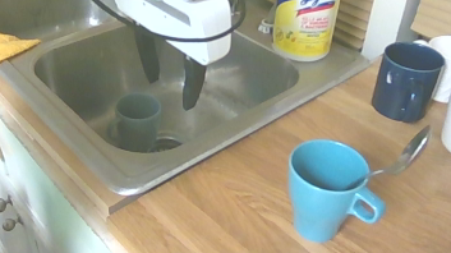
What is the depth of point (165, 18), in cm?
59.5
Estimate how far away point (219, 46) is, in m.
0.558
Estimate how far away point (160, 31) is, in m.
0.616
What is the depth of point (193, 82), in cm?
62.8
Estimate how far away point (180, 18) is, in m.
0.571
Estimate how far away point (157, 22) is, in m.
0.613
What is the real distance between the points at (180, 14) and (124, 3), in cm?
12.4
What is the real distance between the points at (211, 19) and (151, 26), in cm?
11.6
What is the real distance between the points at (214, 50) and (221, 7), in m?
0.048
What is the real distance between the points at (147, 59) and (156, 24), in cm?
8.5
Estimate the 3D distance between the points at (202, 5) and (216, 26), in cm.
2.9
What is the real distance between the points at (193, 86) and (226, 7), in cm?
12.5
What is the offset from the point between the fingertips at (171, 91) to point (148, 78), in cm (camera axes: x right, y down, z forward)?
-3.3, -1.9, 1.8
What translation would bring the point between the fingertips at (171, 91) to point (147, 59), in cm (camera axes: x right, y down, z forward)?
-3.4, -4.4, -0.1
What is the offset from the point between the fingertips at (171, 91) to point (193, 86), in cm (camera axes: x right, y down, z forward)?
2.8, -0.4, -6.0
